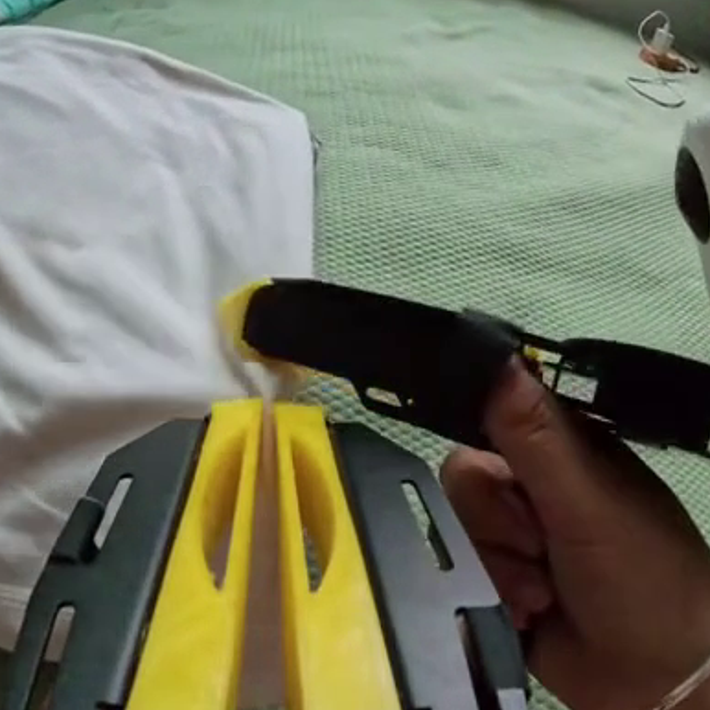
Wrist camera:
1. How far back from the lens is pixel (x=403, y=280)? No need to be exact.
38 cm.
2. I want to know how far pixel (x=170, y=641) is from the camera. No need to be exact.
6 cm.
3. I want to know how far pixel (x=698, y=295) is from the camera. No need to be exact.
44 cm.
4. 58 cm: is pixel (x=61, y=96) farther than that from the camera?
No.
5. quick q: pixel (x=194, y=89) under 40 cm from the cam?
Yes.
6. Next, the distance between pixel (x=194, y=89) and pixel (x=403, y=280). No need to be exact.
19 cm.
